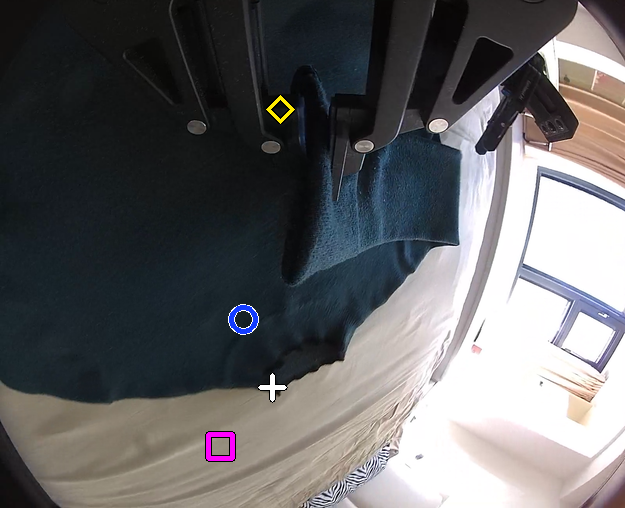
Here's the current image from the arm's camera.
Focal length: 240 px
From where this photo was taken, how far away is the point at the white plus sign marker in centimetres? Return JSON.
{"value_cm": 28.4}
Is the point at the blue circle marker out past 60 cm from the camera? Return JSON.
{"value": false}
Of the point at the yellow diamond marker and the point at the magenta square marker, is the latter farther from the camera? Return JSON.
{"value": true}
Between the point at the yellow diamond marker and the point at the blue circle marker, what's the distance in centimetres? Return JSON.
{"value_cm": 20.3}
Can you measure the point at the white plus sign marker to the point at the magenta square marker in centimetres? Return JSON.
{"value_cm": 15.5}
